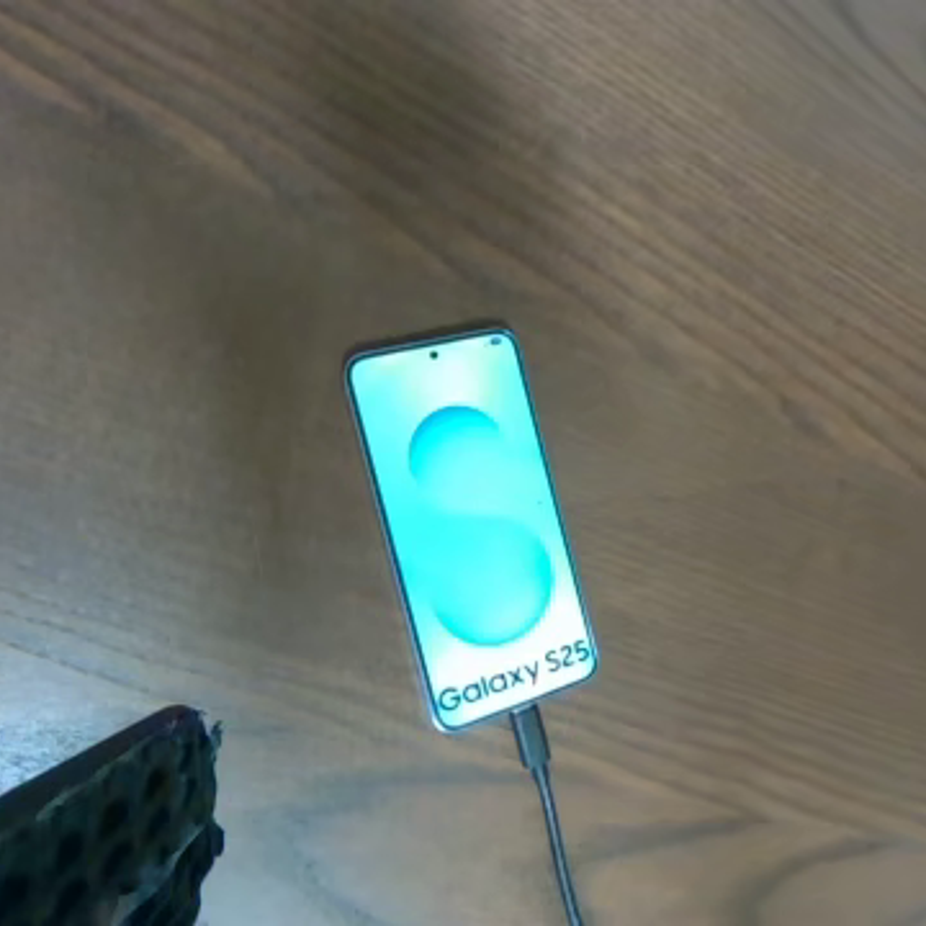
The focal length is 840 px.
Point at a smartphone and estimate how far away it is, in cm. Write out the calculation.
Pixel: (435, 384)
Opposite edges: (424, 334), (519, 706)
Apparent size = sqrt((519 - 424)**2 + (706 - 334)**2) = 384 px
True size ~ 14.7 cm
Distance from the camera = focal length * true size / apparent size = 840 * 14.7 / 384 = 32.2 cm
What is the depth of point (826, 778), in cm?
39.9
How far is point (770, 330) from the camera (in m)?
0.405
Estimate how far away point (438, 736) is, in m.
0.318
